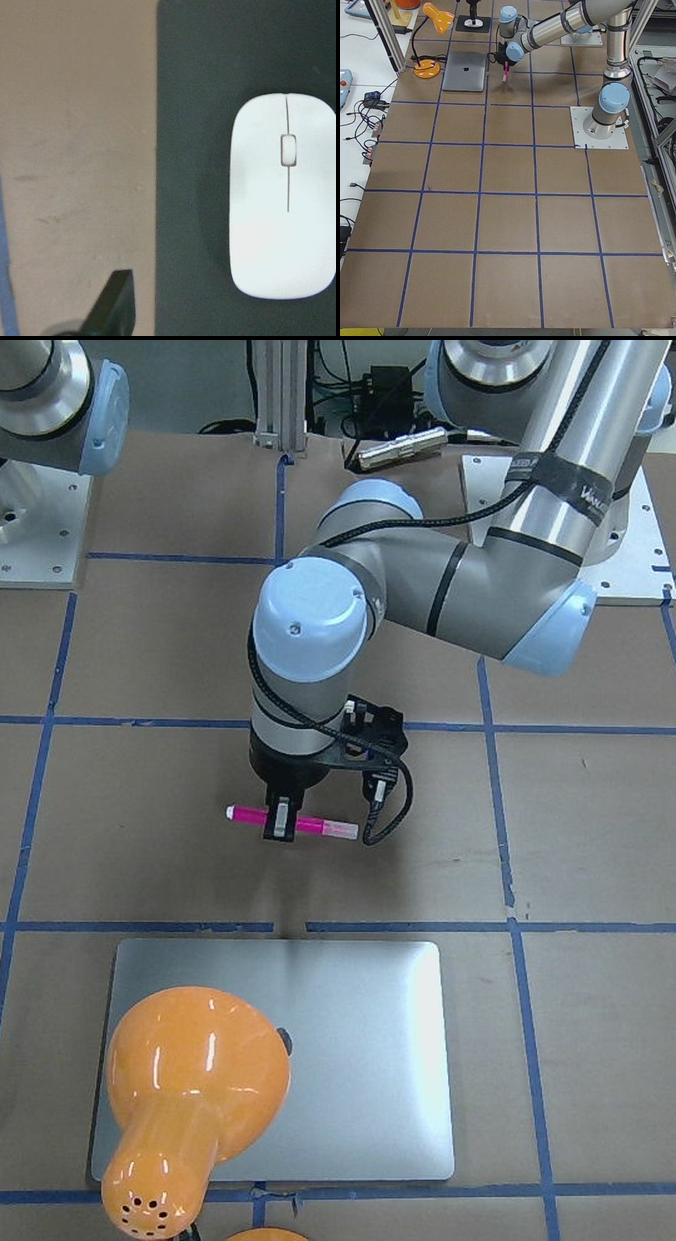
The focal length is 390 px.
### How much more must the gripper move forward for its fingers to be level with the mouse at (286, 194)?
Along where the gripper points, the separation between its tips and the mouse at (286, 194) is 3.8 cm.

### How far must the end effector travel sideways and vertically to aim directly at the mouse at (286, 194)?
In its own frame, the gripper should go toward the mouse at (286, 194) by 2.1 cm right and 2.4 cm up.

